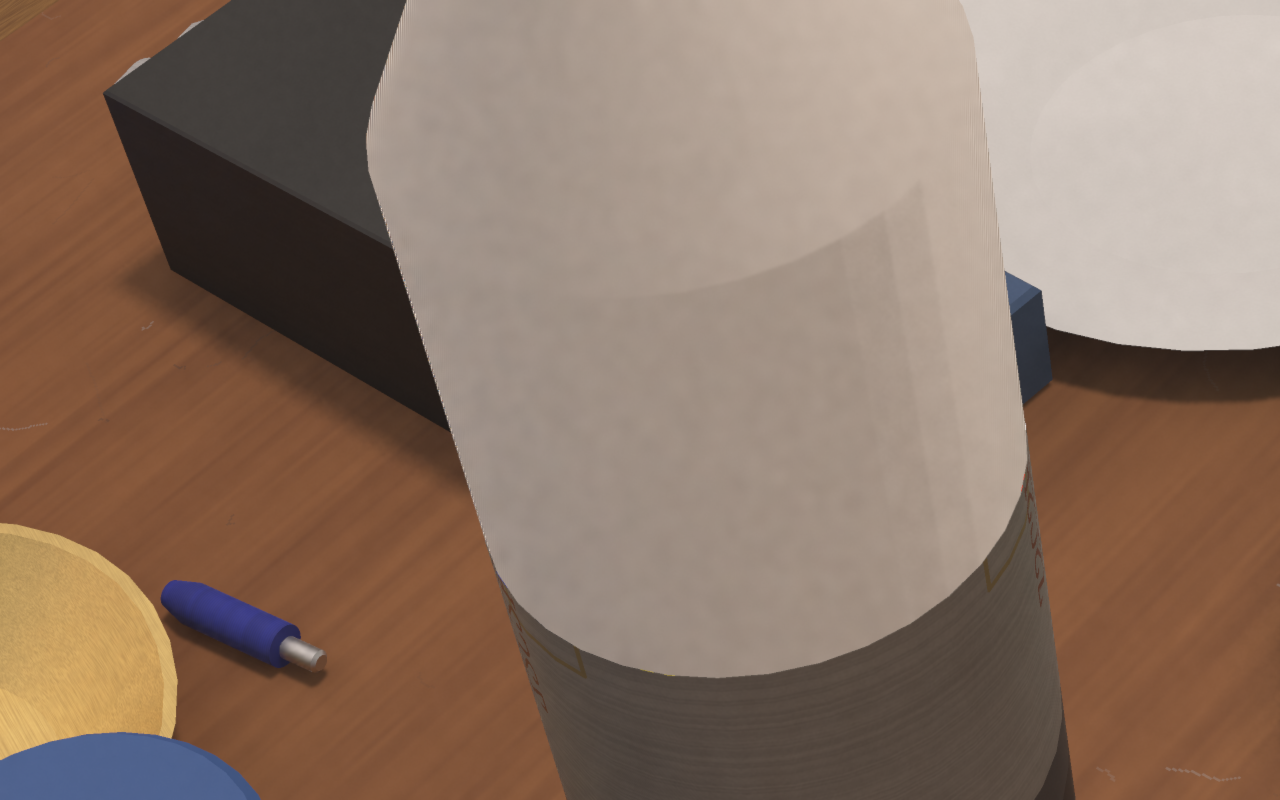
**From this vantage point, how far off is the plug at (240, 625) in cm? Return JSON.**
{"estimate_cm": 68.6}

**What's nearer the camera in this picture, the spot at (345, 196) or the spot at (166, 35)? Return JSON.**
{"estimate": "spot at (345, 196)"}

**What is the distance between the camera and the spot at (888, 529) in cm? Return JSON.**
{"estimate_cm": 44.1}

